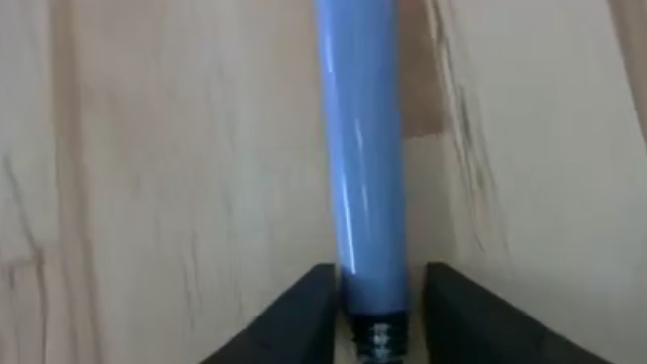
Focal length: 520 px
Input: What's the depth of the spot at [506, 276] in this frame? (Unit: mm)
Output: roughly 104 millimeters
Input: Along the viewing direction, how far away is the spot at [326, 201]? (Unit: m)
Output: roughly 0.107 meters
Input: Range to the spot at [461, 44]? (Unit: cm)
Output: roughly 11.4 centimeters
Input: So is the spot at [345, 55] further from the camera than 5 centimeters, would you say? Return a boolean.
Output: true
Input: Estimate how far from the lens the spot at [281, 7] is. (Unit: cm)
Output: roughly 11.6 centimeters
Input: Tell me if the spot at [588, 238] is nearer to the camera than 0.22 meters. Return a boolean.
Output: true
